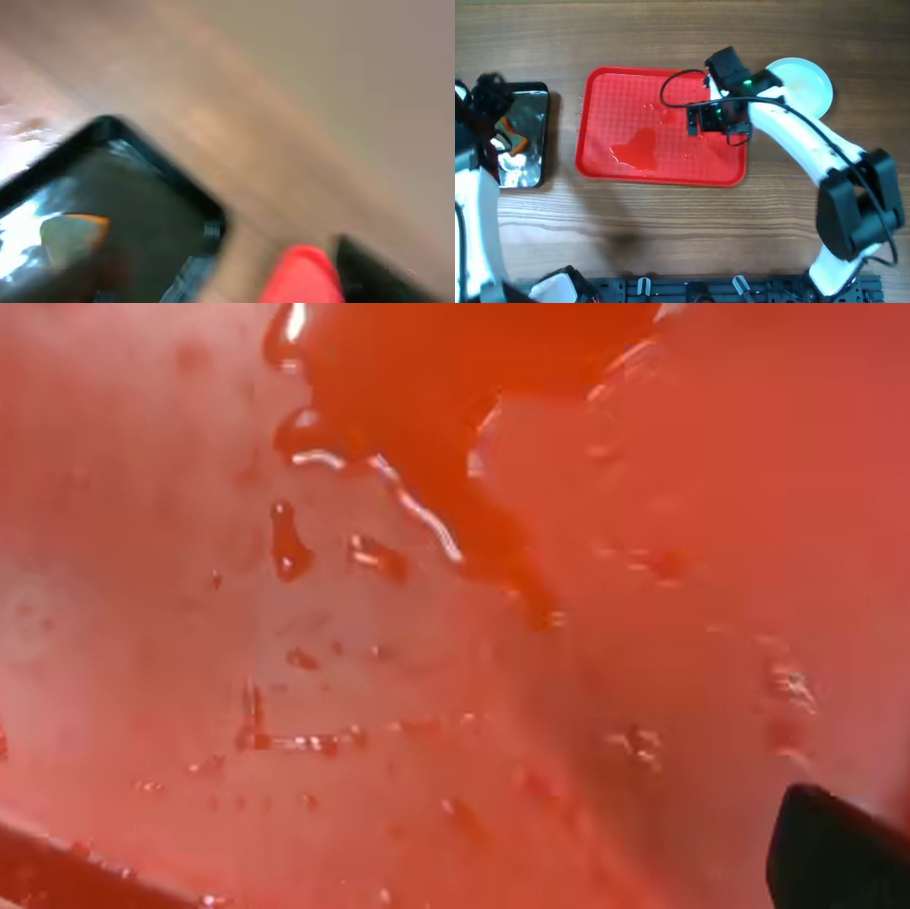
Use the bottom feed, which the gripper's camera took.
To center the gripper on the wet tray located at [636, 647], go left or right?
right
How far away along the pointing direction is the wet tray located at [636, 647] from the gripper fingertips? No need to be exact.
7 centimetres
